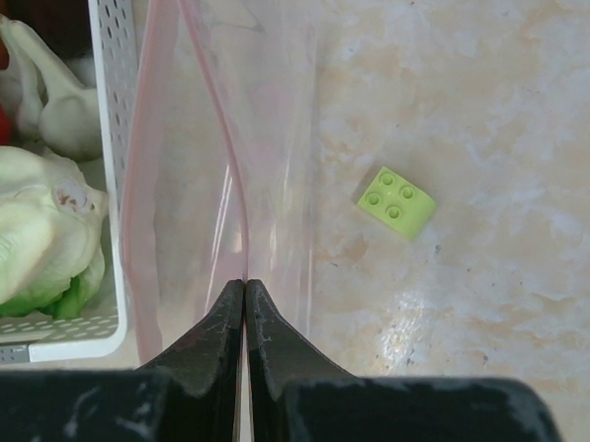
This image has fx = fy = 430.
[INFO] the surface at (538, 332) range from camera: 310 millimetres
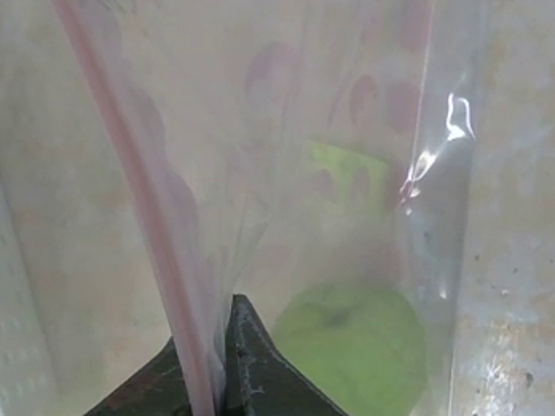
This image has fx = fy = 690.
[INFO] the surface at (209, 70) range from camera: 377 millimetres
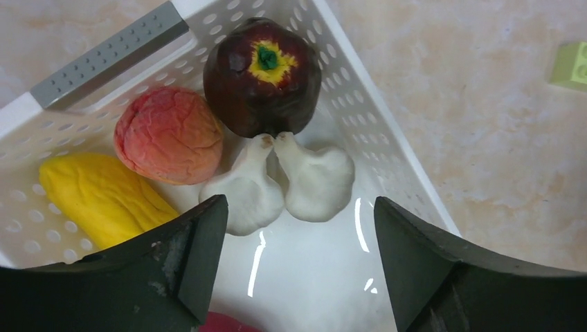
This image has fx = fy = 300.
[INFO] the surface at (245, 288) range from camera: 252 millimetres
